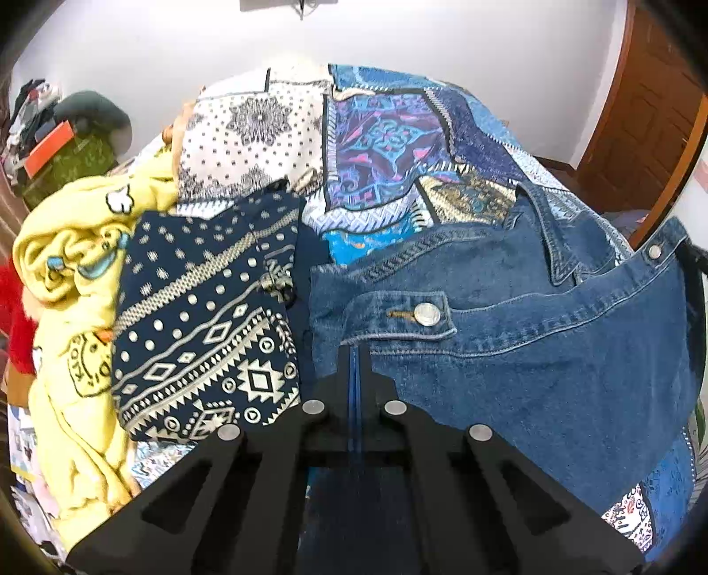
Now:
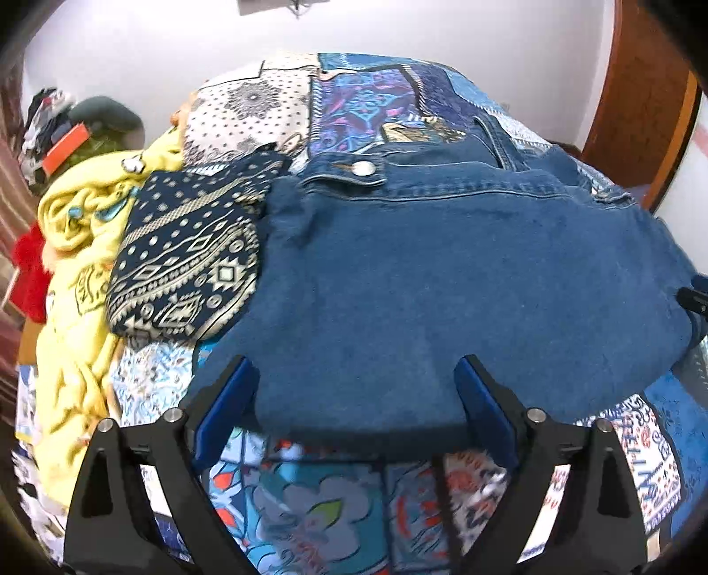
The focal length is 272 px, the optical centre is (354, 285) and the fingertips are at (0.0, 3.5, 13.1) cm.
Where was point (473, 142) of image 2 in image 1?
[525, 226]
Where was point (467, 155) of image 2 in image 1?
[523, 244]
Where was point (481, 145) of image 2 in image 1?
[532, 230]
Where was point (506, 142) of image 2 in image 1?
[551, 221]
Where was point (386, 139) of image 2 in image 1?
[432, 212]
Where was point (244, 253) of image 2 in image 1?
[279, 357]
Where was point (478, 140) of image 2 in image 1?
[529, 223]
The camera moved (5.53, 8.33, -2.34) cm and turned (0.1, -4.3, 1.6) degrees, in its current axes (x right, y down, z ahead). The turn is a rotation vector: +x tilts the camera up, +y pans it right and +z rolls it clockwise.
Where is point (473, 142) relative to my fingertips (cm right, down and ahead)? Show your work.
Same point in image 1: (525, 226)
Lens distortion: too large to triangulate
Estimated depth ≈ 22.7 cm
Right of the camera ≈ 11.9 cm
Down from the camera ≈ -14.4 cm
From the fingertips = (right, down, depth) − fingertips = (11.9, -14.4, 22.7) − (0.0, 3.5, 13.1) = (11.9, -17.9, 9.6) cm
Between the fingers? no
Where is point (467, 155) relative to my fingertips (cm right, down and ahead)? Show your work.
Same point in image 1: (523, 244)
Lens distortion: too large to triangulate
Estimated depth ≈ 22.3 cm
Right of the camera ≈ 10.8 cm
Down from the camera ≈ -12.4 cm
From the fingertips = (right, down, depth) − fingertips = (10.8, -12.4, 22.3) − (0.0, 3.5, 13.1) = (10.8, -15.9, 9.2) cm
Between the fingers? no
